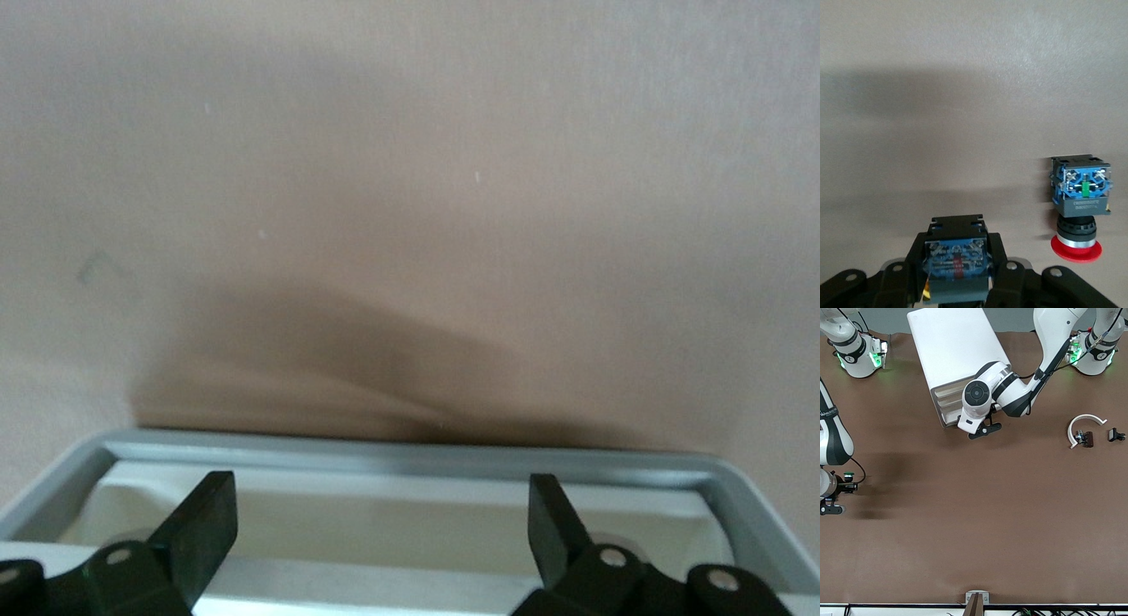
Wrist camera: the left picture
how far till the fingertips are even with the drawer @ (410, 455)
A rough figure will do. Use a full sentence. In the pointing direction, the distance still to close between the jaws and the drawer @ (410, 455) is 5 centimetres.
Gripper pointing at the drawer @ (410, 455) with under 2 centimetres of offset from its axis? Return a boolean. True
